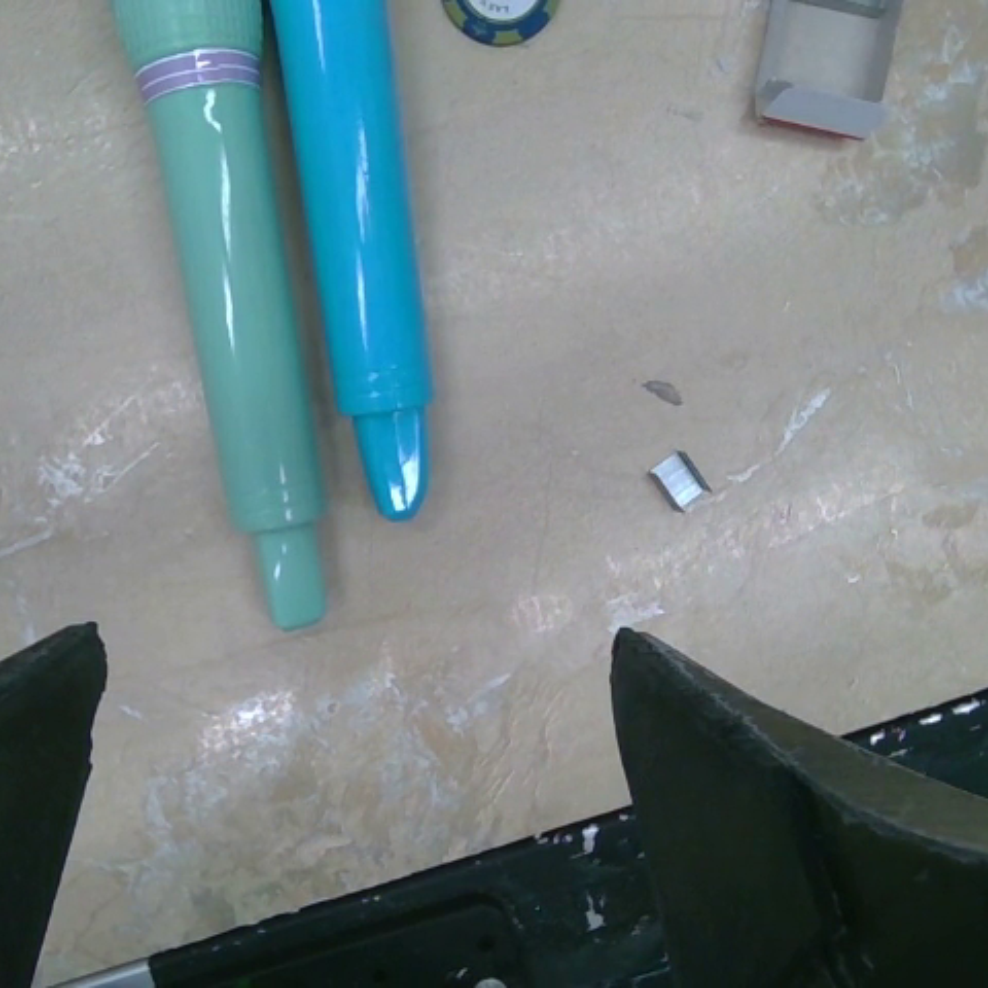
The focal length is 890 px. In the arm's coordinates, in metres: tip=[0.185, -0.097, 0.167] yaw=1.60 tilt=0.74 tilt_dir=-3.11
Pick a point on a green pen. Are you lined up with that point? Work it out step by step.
Green pen: pixel (200, 103)
Where the gripper would land if lowered vertically: (376, 524)
Offset right in the picture ≈ -0.050 m
Offset up in the picture ≈ 0.126 m
Picture right, in the arm's axes = (cos(yaw), sin(yaw)) = (cos(1.60), sin(1.60)) = (-0.029, 1.000)
Picture up, in the arm's axes = (-sin(yaw), cos(yaw)) = (-1.000, -0.029)
Move = offset right × picture right + offset up × picture up = -0.050 × (-0.029, 1.000) + 0.126 × (-1.000, -0.029) = (-0.125, -0.054) m
New position = tip + move = (0.185, -0.097) + (-0.125, -0.054) = (0.060, -0.151) m
Length of the move = √((-0.125)² + (-0.054)²) = 0.136 m
Lined up (within 0.02 m)? 0.136 ≥ 0.02, so no
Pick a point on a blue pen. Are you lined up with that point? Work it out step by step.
Blue pen: pixel (344, 122)
Where the gripper would land if lowered vertically: (376, 524)
Offset right in the picture ≈ -0.009 m
Offset up in the picture ≈ 0.122 m
Picture right, in the arm's axes = (cos(yaw), sin(yaw)) = (cos(1.60), sin(1.60)) = (-0.029, 1.000)
Picture up, in the arm's axes = (-sin(yaw), cos(yaw)) = (-1.000, -0.029)
Move = offset right × picture right + offset up × picture up = -0.009 × (-0.029, 1.000) + 0.122 × (-1.000, -0.029) = (-0.122, -0.013) m
New position = tip + move = (0.185, -0.097) + (-0.122, -0.013) = (0.063, -0.110) m
Length of the move = √((-0.122)² + (-0.013)²) = 0.123 m
Lined up (within 0.02 m)? 0.123 ≥ 0.02, so no
